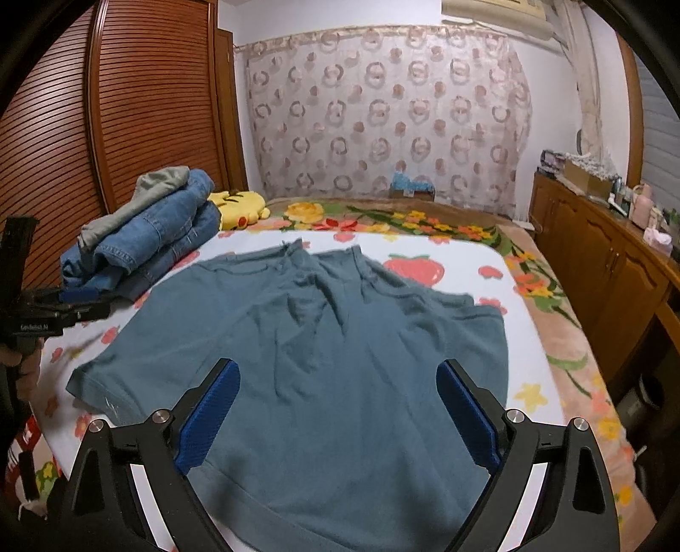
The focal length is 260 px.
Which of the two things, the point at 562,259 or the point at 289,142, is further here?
the point at 289,142

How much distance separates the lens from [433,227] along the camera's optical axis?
1139 mm

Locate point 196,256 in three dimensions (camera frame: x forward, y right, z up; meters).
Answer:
(0.390, -0.231, 0.057)

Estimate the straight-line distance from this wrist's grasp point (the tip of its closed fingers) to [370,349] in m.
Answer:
0.135

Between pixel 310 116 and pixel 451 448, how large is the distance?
7.277ft

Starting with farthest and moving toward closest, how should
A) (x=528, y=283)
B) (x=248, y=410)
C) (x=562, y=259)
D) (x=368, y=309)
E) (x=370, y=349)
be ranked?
(x=562, y=259)
(x=528, y=283)
(x=368, y=309)
(x=370, y=349)
(x=248, y=410)

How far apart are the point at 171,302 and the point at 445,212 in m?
1.325

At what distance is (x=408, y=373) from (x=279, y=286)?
0.649 ft

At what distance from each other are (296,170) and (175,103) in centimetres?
137.6

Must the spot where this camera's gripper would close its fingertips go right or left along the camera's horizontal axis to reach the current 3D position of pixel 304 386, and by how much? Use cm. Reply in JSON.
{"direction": "left", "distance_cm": 3.0}

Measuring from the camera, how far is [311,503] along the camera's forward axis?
0.137 metres

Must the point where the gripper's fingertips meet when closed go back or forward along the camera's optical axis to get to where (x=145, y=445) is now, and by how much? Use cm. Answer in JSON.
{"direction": "back", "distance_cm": 7.7}

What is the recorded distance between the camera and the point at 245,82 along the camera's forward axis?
1.678m

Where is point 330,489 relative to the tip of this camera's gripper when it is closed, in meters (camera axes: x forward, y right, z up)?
(0.020, -0.006, -0.105)

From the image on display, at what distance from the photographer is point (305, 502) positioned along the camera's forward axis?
13.8 centimetres

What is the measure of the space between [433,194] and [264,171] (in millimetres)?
1458

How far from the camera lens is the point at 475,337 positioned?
0.819ft

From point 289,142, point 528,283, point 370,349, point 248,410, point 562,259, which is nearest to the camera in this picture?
point 248,410

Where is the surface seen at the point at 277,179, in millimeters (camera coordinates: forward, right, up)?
(2162, -522, 980)

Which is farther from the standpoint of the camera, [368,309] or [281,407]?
[368,309]

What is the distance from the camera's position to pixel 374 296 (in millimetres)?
326

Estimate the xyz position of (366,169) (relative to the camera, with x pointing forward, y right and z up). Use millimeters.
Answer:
(1924, 234, 952)

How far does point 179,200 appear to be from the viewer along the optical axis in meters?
0.366

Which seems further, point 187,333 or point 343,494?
point 187,333

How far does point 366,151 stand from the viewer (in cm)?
184.1

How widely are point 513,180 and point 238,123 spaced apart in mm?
2316

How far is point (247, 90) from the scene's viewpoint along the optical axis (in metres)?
1.720
